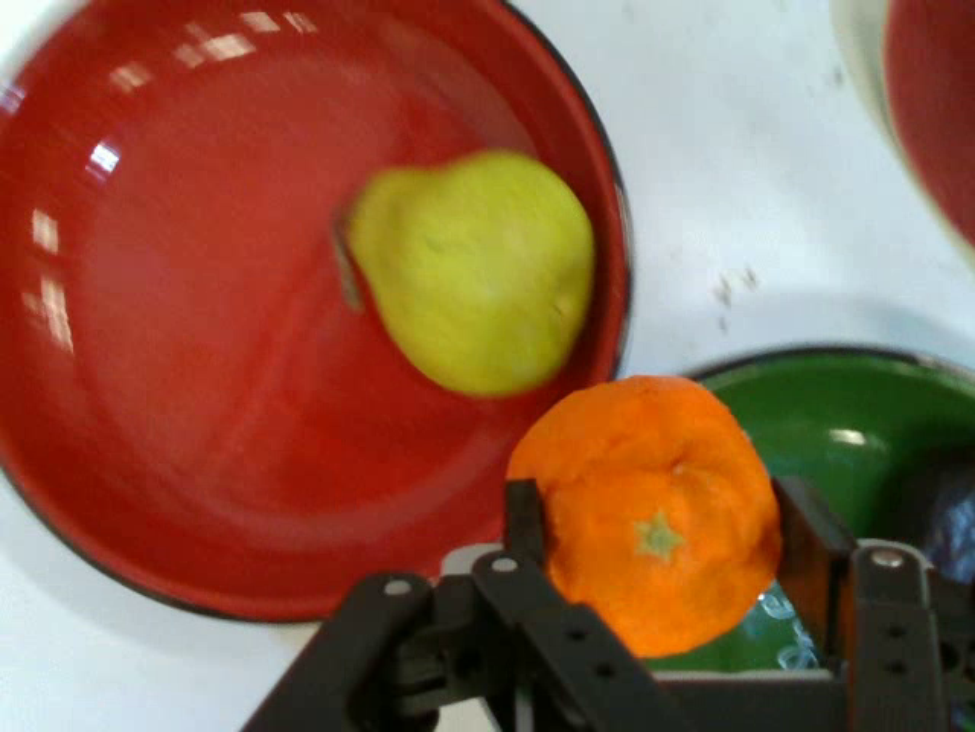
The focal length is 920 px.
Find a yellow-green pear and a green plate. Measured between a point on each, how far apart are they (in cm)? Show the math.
Yellow-green pear: pixel (471, 270), depth ≈ 28.0 cm
Green plate: pixel (853, 412), depth ≈ 33.2 cm
Difference across the image ≈ 14.3 cm
Depth difference = 33.2 - 28.0 = 5.2 cm
Straight-line distance = sqrt(difference across the image^2 + depth difference^2) = sqrt(14.3^2 + 5.2^2) = 15.2 cm
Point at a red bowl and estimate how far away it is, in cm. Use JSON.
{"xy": [182, 380], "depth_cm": 35.7}
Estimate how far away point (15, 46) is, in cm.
37.6
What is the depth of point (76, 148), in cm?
35.9
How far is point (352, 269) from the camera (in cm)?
34.9
